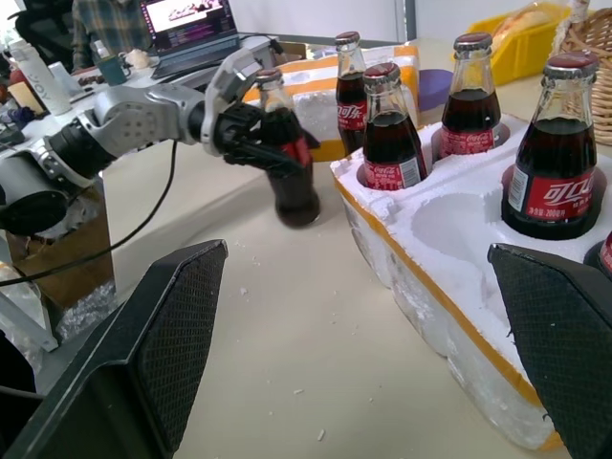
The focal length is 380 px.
What's the distance from my viewpoint to the spot at (165, 229)? Give it in m. Round it. Leave out the unit.
=> 0.51
How far is the spot at (476, 63) beyond the spot at (488, 331) as seen from the camera? Give it in m. Round it. Leave out the unit.
=> 0.10
State how much farther from the camera the spot at (504, 51) is than the spot at (381, 408). Give it in m. Round it. Leave out the unit.
=> 0.31
the camera and the spot at (531, 144) less than 0.18 m apart?
=> No
